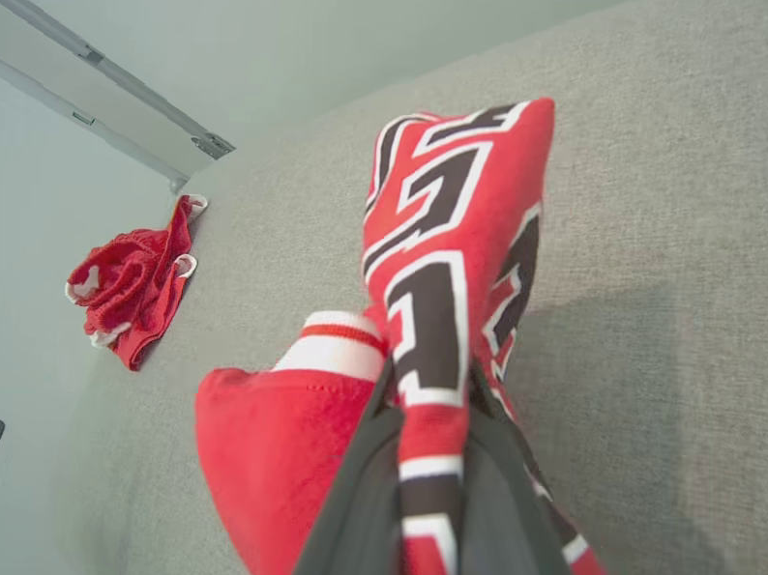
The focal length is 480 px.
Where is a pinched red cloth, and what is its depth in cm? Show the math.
Pixel: (129, 277)
Endpoints: (90, 341), (194, 195)
Size in the image = sqrt((194 - 90)^2 + (341 - 195)^2) = 179 px
True size ≈ 18.5 cm
Depth = focal length * true size / size in the image = 480 * 18.5 / 179 = 49.6 cm
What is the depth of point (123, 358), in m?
0.466
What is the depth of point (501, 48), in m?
0.330
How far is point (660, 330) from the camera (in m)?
0.177
